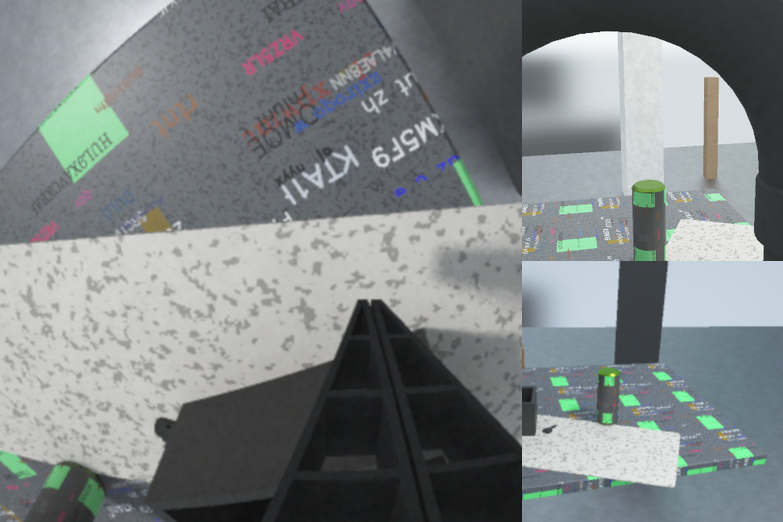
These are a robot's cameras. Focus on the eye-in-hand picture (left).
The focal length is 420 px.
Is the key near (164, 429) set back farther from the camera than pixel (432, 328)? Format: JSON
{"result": true}

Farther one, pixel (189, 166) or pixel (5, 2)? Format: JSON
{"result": "pixel (5, 2)"}

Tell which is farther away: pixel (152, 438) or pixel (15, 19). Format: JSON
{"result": "pixel (15, 19)"}

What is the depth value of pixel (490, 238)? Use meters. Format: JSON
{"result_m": 0.187}

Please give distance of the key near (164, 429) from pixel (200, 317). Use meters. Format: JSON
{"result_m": 0.103}

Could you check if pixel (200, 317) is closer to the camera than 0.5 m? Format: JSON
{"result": true}

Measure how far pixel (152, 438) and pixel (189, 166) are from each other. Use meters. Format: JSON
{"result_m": 0.205}

